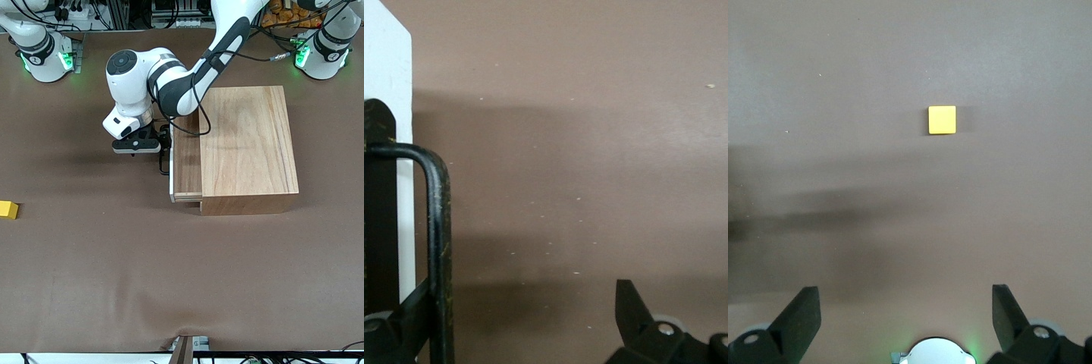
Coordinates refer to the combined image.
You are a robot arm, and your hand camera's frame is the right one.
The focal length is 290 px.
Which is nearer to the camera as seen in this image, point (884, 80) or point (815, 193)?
point (884, 80)

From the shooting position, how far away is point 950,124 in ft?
1.770

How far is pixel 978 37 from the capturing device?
21.24 inches

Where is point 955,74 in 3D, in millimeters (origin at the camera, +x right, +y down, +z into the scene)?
(88, -208, 559)

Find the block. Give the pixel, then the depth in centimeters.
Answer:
(941,120), 54.0 centimeters

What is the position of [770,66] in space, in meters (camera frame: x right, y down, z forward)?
(-0.273, -0.226, 0.586)

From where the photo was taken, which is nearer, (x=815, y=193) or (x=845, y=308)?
(x=815, y=193)

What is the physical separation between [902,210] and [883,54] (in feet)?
1.045

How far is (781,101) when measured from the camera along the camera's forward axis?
0.601 meters

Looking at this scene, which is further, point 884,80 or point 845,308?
point 845,308

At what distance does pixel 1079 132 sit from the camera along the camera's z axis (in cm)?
56.5

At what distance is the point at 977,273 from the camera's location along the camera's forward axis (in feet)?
2.174

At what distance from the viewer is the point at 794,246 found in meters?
0.682

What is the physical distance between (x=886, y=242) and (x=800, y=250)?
0.662 ft

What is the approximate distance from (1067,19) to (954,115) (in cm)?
27.1

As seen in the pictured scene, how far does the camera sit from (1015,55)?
1.776 ft

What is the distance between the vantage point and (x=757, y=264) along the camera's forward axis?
2.307ft

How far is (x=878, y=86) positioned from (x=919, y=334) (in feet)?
1.916
